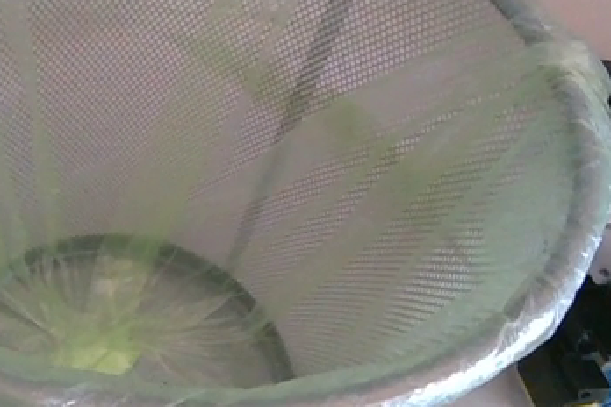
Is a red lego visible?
no

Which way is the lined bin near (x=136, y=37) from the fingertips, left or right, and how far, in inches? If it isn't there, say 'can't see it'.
left 2.6

